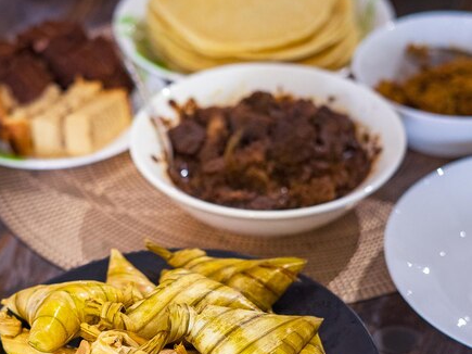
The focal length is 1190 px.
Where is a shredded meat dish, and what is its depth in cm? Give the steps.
Position in the image: (268, 152)
Edge pixels: (175, 150), (374, 156)
Size in pixels = sqrt((374 - 175)**2 + (156 - 150)**2) = 199 px
Actual size ~ 15.4 cm
Depth = focal length * actual size / size in pixels = 1190 * 15.4 / 199 = 92.1 cm
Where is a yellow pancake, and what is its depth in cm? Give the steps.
Position in the image: (304, 52)
Edge pixels: (156, 50), (356, 43)
Size in pixels = sqrt((356 - 156)**2 + (50 - 43)**2) = 200 px
Actual size ~ 18.3 cm
Depth = focal length * actual size / size in pixels = 1190 * 18.3 / 200 = 108.9 cm
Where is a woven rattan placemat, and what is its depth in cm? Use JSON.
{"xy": [145, 212], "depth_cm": 96.6}
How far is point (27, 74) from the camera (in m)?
1.034
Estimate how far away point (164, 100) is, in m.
0.977
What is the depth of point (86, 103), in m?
1.033
